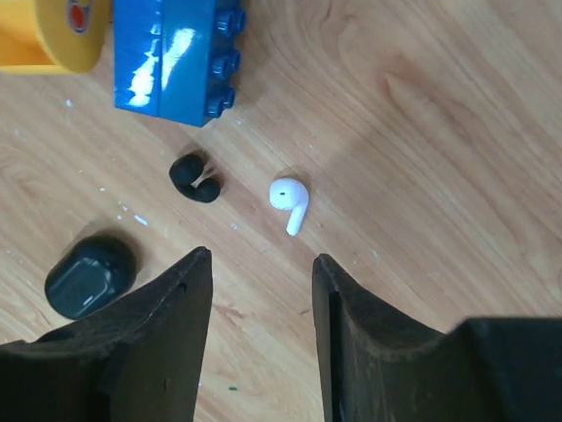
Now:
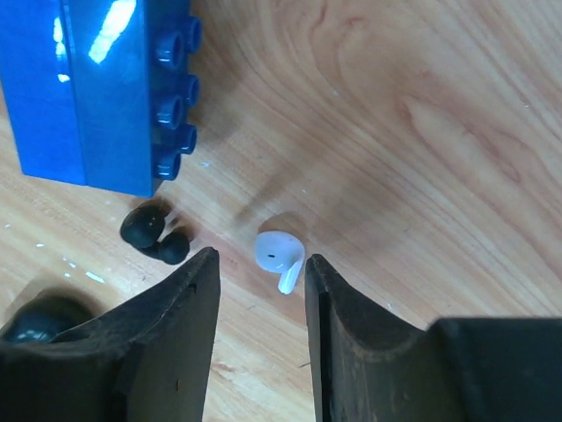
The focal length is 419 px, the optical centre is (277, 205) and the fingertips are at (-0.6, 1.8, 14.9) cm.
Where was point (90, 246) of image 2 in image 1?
[142, 191]
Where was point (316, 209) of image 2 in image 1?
[319, 162]
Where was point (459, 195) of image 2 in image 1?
[427, 153]
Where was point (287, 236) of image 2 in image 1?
[295, 183]
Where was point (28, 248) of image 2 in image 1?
[93, 192]
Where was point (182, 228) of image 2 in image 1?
[215, 176]
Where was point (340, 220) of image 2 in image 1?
[337, 172]
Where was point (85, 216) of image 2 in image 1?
[142, 164]
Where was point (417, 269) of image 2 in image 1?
[396, 218]
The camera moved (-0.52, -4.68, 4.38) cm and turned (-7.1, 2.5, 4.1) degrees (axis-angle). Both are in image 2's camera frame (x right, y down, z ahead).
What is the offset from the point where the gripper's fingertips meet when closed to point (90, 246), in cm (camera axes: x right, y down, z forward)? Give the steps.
Same point in image 1: (142, 191)
Lens distortion: small
Without the rotation = (142, 191) rotated by (7.1, -2.5, -4.1) degrees = (117, 149)
Shift in y = 149 - 246 = -97 px
Pixels from centre = 149 - 205 = -56 px
Depth = (focal length · move down - pixels from centre · move ahead) / shift = (419 · (-4.68) - (-56) · 4.38) / (-97) = (-1960.92 - (-245.28)) / (-97) = -1715.64 / (-97) = 17.7 cm
Right of the camera = (x - centre x) · depth / focal length = (90 - 277) · 17.7 / 419 = -7.9 cm
Down from the camera = (y - centre y) · depth / focal length = (246 - 205) · 17.7 / 419 = 1.7 cm
Offset = (right, down, depth) - fingertips = (-7.9, 1.7, 17.7) - (-0.6, 1.8, 14.9) = (-7.3, -0.1, 2.8) cm
Would closing now pinch that exact spot? no
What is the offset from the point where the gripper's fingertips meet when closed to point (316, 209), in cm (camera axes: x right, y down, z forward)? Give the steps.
Same point in image 1: (319, 162)
Lens distortion: small
Without the rotation = (319, 162) rotated by (7.1, -2.5, -4.1) degrees = (296, 107)
Shift in y = 107 - 209 = -102 px
Pixels from centre = 107 - 205 = -98 px
Depth = (focal length · move down - pixels from centre · move ahead) / shift = (419 · (-4.68) - (-98) · 4.38) / (-102) = (-1960.92 - (-429.24)) / (-102) = -1531.68 / (-102) = 15.0 cm
Right of the camera = (x - centre x) · depth / focal length = (316 - 277) · 15.0 / 419 = 1.4 cm
Down from the camera = (y - centre y) · depth / focal length = (209 - 205) · 15.0 / 419 = 0.1 cm
Offset = (right, down, depth) - fingertips = (1.4, 0.1, 15.0) - (-0.6, 1.8, 14.9) = (2.0, -1.7, 0.1) cm
Would closing now pinch that exact spot? maybe
